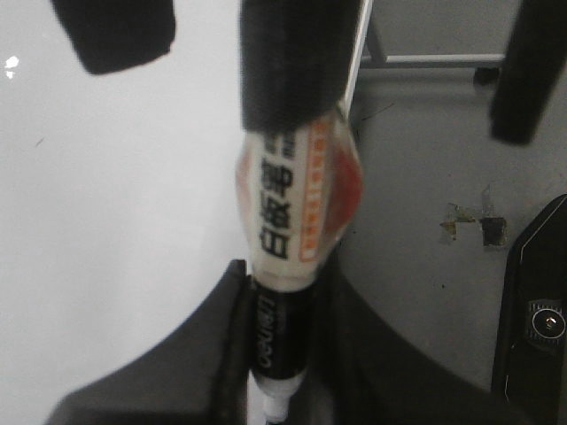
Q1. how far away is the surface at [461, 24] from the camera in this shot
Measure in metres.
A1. 1.226 m

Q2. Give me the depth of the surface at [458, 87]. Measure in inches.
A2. 46.1 in

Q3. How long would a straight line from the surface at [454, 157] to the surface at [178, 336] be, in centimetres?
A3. 114.1 cm

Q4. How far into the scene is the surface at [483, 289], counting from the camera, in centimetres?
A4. 98.7 cm

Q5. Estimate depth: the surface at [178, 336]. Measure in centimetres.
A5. 8.2 cm

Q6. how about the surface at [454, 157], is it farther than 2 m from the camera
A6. no

